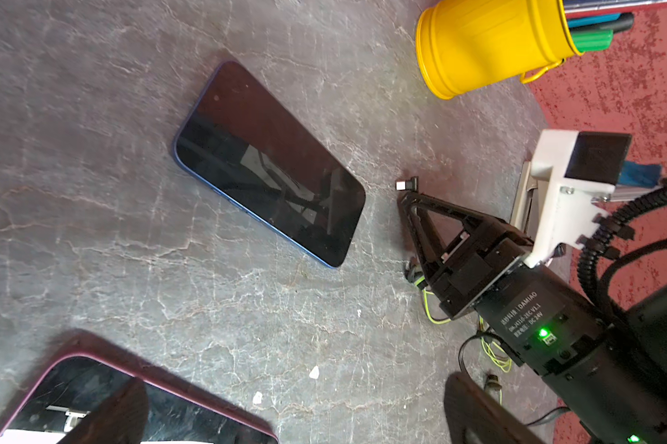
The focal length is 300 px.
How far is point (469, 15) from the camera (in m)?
0.269
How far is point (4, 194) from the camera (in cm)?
13.1
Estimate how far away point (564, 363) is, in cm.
19.2
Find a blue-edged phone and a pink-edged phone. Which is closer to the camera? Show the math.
Blue-edged phone: at (269, 161), depth: about 19.8 cm
Pink-edged phone: at (179, 418), depth: about 16.3 cm
Comparison: 16.3 < 19.8
Answer: pink-edged phone
